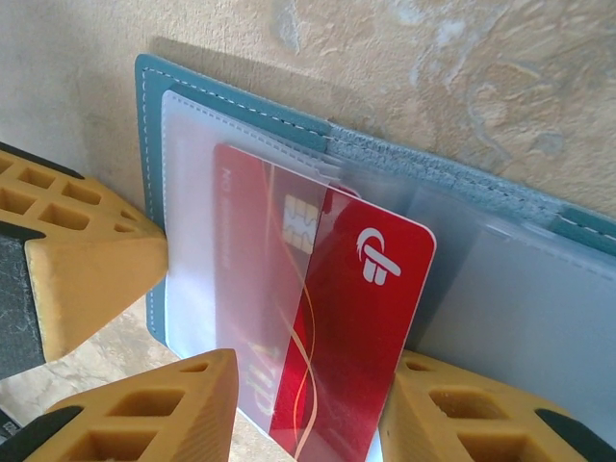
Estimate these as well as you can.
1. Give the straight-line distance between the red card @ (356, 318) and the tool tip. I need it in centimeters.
2.6 cm
